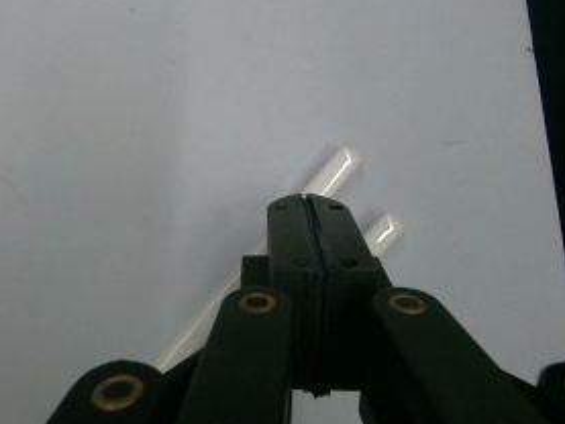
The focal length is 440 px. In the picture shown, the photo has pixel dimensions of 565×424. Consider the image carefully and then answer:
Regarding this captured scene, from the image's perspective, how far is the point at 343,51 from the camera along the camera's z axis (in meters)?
0.14

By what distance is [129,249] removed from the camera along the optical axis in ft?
0.39

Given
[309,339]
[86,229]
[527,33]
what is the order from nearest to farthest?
[309,339], [86,229], [527,33]

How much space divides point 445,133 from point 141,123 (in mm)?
92

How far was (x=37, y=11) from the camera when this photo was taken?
0.13 meters

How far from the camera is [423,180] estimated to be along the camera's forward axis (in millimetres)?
133

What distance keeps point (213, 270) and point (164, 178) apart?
0.03 meters

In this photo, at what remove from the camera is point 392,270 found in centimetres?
12.6

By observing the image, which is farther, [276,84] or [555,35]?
[555,35]

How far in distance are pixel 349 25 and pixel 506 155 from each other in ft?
0.21

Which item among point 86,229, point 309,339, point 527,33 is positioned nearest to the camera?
point 309,339

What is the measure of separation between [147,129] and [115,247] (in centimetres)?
3.5

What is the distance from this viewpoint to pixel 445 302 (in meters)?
0.13

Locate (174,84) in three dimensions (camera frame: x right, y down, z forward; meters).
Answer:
(-0.033, -0.038, 0.131)

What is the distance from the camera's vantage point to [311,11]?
0.463 feet

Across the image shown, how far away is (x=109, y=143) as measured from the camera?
0.409ft

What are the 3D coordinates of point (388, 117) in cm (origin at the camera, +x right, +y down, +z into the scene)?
(3.2, -2.9, 13.6)

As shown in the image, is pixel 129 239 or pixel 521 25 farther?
pixel 521 25

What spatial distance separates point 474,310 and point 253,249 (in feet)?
0.21

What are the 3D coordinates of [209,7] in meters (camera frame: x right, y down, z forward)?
(-0.023, -0.065, 0.137)

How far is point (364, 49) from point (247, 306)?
102 mm

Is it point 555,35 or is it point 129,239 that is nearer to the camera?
point 129,239

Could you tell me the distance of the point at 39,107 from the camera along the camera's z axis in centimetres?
12.5
